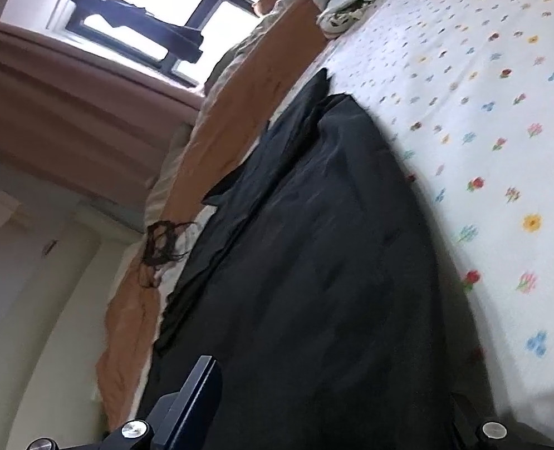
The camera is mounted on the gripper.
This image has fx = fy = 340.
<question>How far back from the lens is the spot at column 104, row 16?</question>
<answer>~164 cm.</answer>
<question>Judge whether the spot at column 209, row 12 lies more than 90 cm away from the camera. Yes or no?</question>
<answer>Yes.</answer>
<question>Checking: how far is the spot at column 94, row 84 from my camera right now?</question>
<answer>~151 cm.</answer>
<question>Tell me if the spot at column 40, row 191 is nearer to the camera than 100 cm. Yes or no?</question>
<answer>No.</answer>
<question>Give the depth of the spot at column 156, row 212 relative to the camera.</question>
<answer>~128 cm.</answer>
